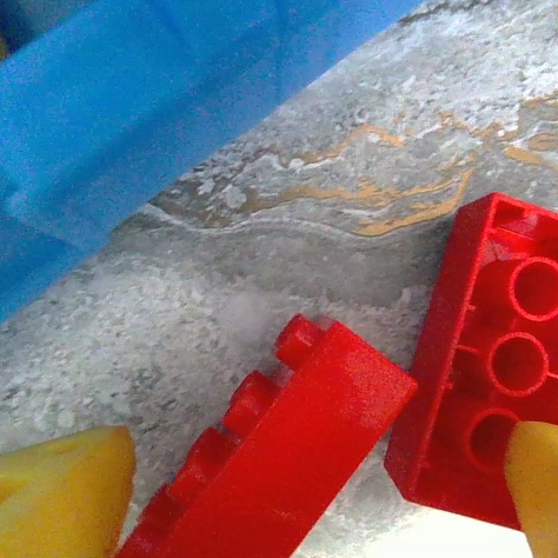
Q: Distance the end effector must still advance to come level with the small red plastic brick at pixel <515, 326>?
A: 15 millimetres
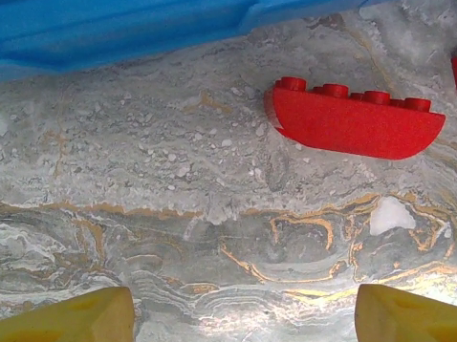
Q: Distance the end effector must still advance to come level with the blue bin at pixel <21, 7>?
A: 32 millimetres
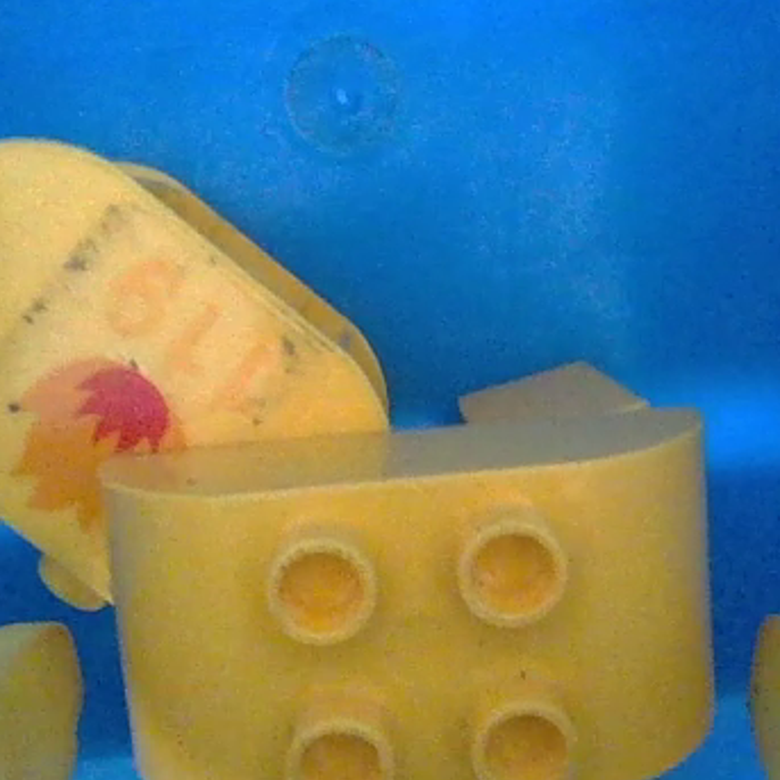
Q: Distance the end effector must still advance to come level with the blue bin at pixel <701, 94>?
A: 58 millimetres
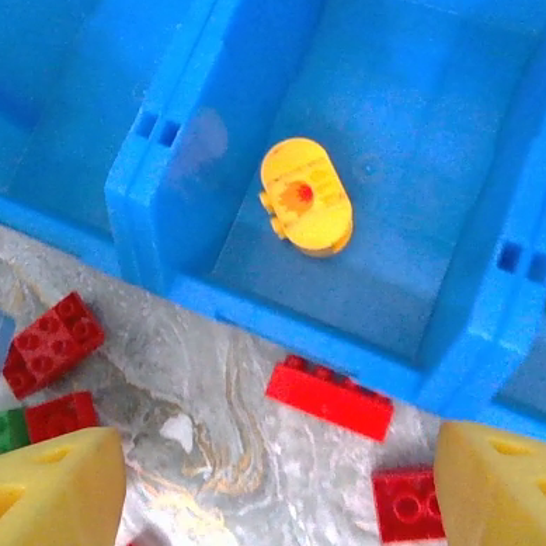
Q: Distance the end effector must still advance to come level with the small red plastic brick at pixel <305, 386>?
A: 152 millimetres
